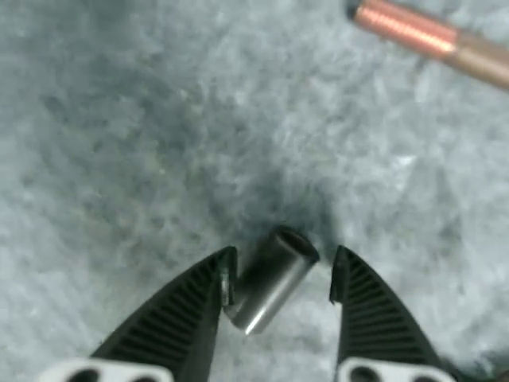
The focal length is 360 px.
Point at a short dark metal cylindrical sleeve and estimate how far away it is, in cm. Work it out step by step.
Position in the image: (271, 285)
Edge pixels: (234, 324), (302, 235)
Size in pixels = √((302 − 234)² + (324 − 235)²) = 112 px
Physical size ≈ 3.6 cm
Distance from the camera = focal length × physical size / size in pixels = 360 × 3.6 / 112 = 11.6 cm
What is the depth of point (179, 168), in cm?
11.8
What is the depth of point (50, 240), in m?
0.129
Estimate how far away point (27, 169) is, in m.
0.123
